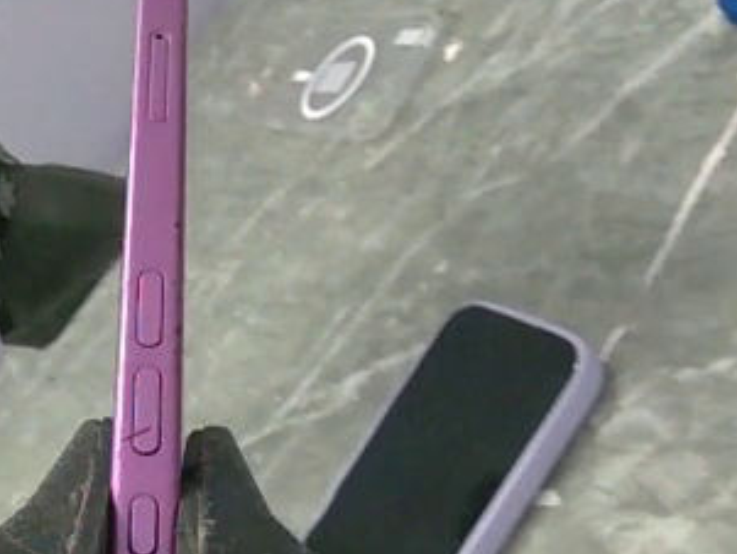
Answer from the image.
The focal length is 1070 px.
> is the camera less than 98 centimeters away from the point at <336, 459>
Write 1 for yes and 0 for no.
1
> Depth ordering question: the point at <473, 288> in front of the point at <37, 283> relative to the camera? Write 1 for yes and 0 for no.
0
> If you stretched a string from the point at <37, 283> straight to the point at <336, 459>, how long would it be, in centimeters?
I'd say 15.1 centimeters.
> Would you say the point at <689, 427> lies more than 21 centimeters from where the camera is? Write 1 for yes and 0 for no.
1
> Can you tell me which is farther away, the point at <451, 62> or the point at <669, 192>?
the point at <451, 62>
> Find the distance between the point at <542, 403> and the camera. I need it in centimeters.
Around 35.2 centimeters.
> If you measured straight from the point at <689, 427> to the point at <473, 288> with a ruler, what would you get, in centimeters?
Around 12.0 centimeters.
